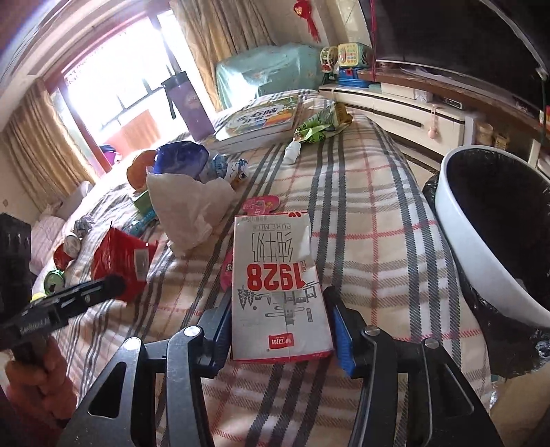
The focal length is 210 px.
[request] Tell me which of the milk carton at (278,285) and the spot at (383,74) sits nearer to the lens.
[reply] Going with the milk carton at (278,285).
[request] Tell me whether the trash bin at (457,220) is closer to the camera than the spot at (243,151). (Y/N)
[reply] Y
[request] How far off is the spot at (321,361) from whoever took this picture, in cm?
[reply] 10.2 cm, roughly.
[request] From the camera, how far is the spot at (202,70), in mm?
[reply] Looks like 1648 mm.
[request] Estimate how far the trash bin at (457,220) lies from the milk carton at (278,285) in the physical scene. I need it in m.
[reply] About 0.116 m.
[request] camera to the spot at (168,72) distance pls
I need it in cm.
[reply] Roughly 248.7 cm.
